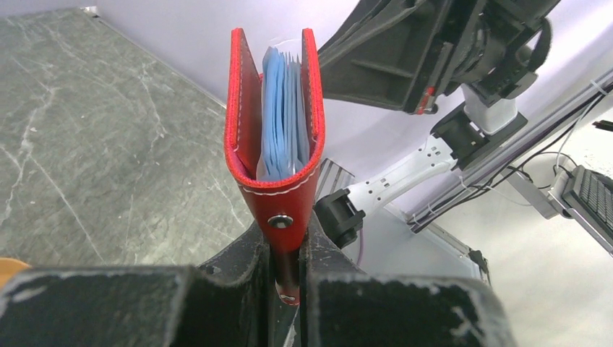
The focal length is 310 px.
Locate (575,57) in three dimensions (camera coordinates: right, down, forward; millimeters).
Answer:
(524, -230, 601)

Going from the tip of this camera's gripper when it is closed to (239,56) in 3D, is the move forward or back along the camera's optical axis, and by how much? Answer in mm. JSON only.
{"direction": "back", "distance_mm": 47}

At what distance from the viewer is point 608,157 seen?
2.244 ft

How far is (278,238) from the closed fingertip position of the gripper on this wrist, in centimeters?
5.6

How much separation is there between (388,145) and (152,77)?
58.1 cm

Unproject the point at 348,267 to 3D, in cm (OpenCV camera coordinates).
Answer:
(1.1, 2.3, 7.8)

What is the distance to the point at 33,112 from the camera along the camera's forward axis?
51.4 centimetres

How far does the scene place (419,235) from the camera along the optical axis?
2.782 feet

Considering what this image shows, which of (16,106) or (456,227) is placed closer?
(16,106)

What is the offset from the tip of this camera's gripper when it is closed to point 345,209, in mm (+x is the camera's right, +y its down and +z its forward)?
(73, 39, 378)

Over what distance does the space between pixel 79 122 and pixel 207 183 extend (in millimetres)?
244

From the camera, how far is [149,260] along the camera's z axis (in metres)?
0.46

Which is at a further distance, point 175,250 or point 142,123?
point 142,123

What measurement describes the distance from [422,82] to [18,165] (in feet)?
1.82

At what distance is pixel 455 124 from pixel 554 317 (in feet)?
3.44

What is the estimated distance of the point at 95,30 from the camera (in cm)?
71.9

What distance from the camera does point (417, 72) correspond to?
0.20 metres

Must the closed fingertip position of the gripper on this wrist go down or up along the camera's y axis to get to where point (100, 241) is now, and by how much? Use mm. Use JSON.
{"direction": "down", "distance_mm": 76}

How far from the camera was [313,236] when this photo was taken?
0.10 m

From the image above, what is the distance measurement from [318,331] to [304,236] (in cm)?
6.9

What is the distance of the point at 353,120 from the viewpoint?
76.3 centimetres

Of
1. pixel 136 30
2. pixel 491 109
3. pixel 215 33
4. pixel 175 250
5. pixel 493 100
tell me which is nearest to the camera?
pixel 493 100

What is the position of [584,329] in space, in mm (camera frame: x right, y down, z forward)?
(992, 547, 1101)

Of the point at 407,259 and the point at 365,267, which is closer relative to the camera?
the point at 365,267

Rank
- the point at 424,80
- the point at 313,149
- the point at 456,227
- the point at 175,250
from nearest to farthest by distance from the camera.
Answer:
1. the point at 313,149
2. the point at 424,80
3. the point at 175,250
4. the point at 456,227

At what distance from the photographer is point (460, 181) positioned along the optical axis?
0.76 metres

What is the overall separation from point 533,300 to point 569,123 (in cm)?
78.9
